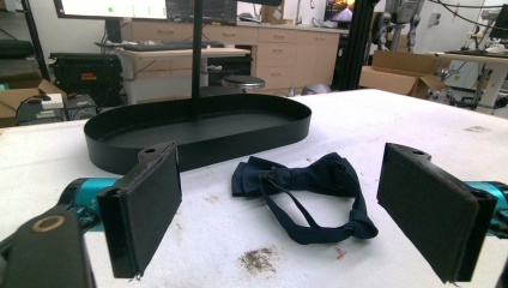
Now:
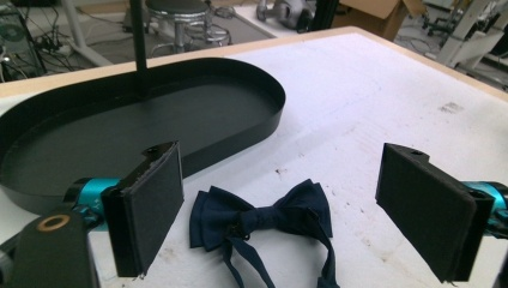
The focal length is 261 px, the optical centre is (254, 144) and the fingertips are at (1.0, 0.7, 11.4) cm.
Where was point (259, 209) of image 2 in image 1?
[292, 168]
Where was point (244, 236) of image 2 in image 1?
[280, 184]
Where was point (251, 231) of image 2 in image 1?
[286, 184]
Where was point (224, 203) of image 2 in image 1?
[262, 166]
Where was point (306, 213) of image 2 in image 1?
[333, 166]
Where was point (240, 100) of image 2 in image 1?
[272, 122]
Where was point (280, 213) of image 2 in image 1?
[311, 171]
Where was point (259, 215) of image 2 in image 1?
[292, 171]
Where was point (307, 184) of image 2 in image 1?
[334, 155]
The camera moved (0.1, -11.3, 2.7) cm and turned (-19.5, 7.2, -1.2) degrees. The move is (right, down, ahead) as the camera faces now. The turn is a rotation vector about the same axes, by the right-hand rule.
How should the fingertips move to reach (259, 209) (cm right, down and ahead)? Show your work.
Same point in image 1: (292, 168)
Lens distortion: small
Corrected for the turn = (292, 168) rotated by (19.5, -7.2, 1.2) degrees = (260, 78)
Parallax in y = 78 − 209 = -131 px
Pixels from centre = 78 − 144 = -66 px
Depth = (focal length × move down − pixels from centre × move ahead) / parallax = (261 × (-11.3) − (-66) × 2.7) / (-131) = (-2949.3 − (-178.2)) / (-131) = -2771.1 / (-131) = 21.2 cm
Right of the camera = (x − centre x) × depth / focal length = (259 − 254) × 21.2 / 261 = 0.4 cm
Down from the camera = (y − centre y) × depth / focal length = (209 − 144) × 21.2 / 261 = 5.3 cm
Offset = (right, down, depth) − fingertips = (0.4, 5.3, 21.2) − (1.0, 0.7, 11.4) = (-0.6, 4.6, 9.8) cm
Would closing now pinch that exact spot? no
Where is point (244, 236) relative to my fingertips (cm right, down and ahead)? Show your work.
Same point in image 1: (280, 184)
Lens distortion: small
Corrected for the turn = (280, 184) rotated by (19.5, -7.2, 1.2) degrees = (247, 94)
Parallax in y = 94 − 236 = -142 px
Pixels from centre = 94 − 144 = -50 px
Depth = (focal length × move down − pixels from centre × move ahead) / parallax = (261 × (-11.3) − (-50) × 2.7) / (-142) = (-2949.3 − (-135)) / (-142) = -2814.3 / (-142) = 19.8 cm
Right of the camera = (x − centre x) × depth / focal length = (244 − 254) × 19.8 / 261 = -0.8 cm
Down from the camera = (y − centre y) × depth / focal length = (236 − 144) × 19.8 / 261 = 7.0 cm
Offset = (right, down, depth) − fingertips = (-0.8, 7.0, 19.8) − (1.0, 0.7, 11.4) = (-1.8, 6.3, 8.4) cm
Would closing now pinch that exact spot? no
